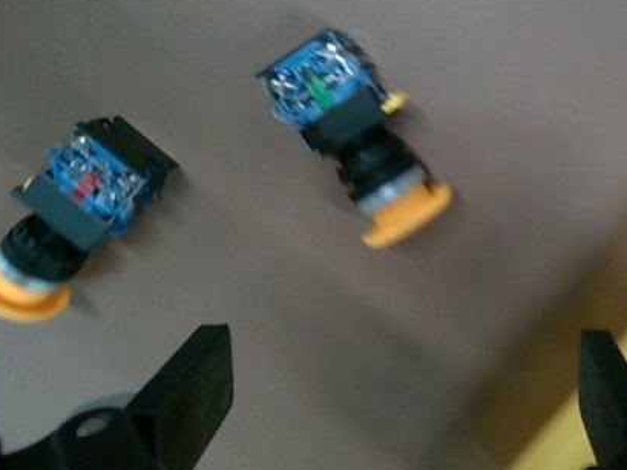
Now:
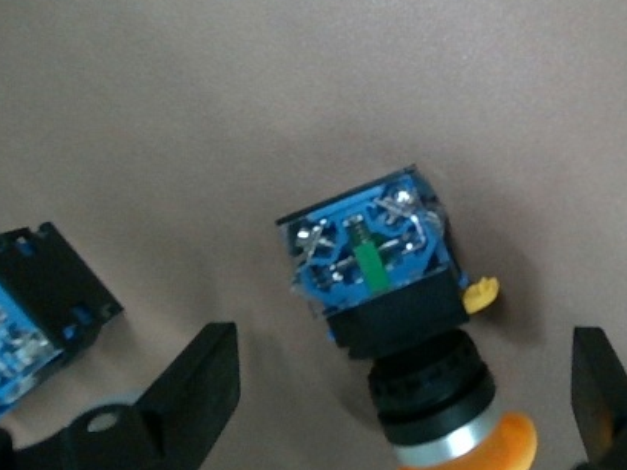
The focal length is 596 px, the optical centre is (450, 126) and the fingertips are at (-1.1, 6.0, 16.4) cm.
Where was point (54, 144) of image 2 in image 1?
[109, 64]
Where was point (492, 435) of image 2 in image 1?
[417, 189]
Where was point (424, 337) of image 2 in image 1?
[359, 131]
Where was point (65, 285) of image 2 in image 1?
[139, 149]
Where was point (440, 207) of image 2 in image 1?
[363, 55]
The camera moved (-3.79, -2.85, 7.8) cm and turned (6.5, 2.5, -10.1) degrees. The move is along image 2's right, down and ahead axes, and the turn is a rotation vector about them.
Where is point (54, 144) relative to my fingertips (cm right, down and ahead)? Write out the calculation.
In image 1: (109, 64)
Lens distortion: small
With the camera's turn undone = (109, 64) rotated by (-6.5, -2.5, 10.1) degrees = (88, 69)
Shift in y = 69 - 144 = -75 px
Pixels from centre = 69 - 126 = -57 px
Depth = (focal length * move down - pixels from centre * move ahead) / shift = (596 * (-2.85) - (-57) * 7.8) / (-75) = (-1698.6 - (-444.6)) / (-75) = -1254 / (-75) = 16.7 cm
Right of the camera = (x - centre x) * depth / focal length = (54 - 450) * 16.7 / 596 = -11.1 cm
Down from the camera = (y - centre y) * depth / focal length = (144 - 126) * 16.7 / 596 = 0.5 cm
Offset = (right, down, depth) - fingertips = (-11.1, 0.5, 16.7) - (-1.1, 6.0, 16.4) = (-10.0, -5.5, 0.3) cm
Between the fingers? no
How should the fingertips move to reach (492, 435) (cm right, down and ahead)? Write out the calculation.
In image 1: (417, 189)
Lens distortion: small
With the camera's turn undone = (417, 189) rotated by (-6.5, -2.5, 10.1) degrees = (373, 249)
Shift in y = 249 - 435 = -186 px
Pixels from centre = 249 - 126 = 123 px
Depth = (focal length * move down - pixels from centre * move ahead) / shift = (596 * (-2.85) - 123 * 7.8) / (-186) = (-1698.6 - 959.4) / (-186) = -2658 / (-186) = 14.3 cm
Right of the camera = (x - centre x) * depth / focal length = (492 - 450) * 14.3 / 596 = 1.0 cm
Down from the camera = (y - centre y) * depth / focal length = (435 - 126) * 14.3 / 596 = 7.4 cm
Offset = (right, down, depth) - fingertips = (1.0, 7.4, 14.3) - (-1.1, 6.0, 16.4) = (2.1, 1.4, -2.1) cm
Between the fingers? maybe
